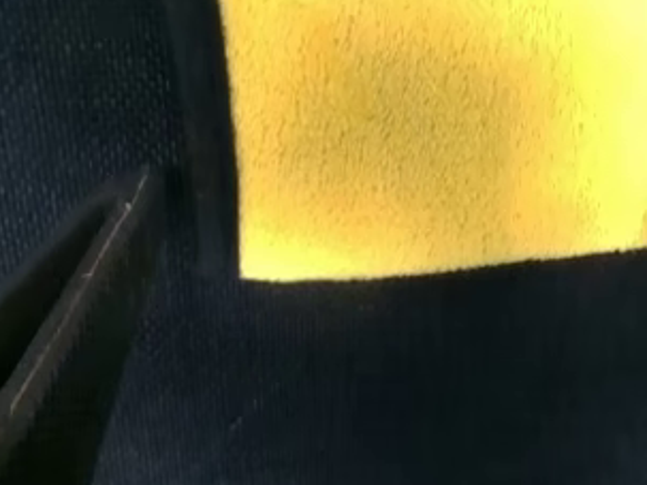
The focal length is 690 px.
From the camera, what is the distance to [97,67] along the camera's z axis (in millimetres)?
124

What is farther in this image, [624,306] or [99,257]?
[624,306]

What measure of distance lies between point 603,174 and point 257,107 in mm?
74

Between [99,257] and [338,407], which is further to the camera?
[338,407]

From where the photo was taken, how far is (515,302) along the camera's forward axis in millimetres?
152

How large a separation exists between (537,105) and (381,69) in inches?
1.32

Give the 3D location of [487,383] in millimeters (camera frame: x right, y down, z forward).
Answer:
(38, 33, 156)

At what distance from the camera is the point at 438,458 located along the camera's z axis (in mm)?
158

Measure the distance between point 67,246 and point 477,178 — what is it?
0.262 ft

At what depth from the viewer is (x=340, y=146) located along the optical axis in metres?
0.133

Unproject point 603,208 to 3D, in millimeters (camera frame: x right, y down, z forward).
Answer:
(61, -7, 148)

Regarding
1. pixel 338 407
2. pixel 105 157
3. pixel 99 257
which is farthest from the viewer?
pixel 338 407

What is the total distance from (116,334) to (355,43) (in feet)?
0.221

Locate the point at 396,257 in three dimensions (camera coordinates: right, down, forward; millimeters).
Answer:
(15, 3, 142)

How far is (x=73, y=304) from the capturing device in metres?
0.092

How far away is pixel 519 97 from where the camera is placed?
0.138 meters

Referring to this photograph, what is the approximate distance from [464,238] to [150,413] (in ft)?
0.243

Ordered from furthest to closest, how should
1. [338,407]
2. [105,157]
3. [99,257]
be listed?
[338,407] → [105,157] → [99,257]

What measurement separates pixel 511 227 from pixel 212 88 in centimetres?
6.7

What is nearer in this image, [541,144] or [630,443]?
[541,144]

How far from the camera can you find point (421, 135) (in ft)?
0.446

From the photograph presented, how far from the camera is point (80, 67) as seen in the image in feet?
0.403

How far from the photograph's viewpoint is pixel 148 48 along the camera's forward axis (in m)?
0.124
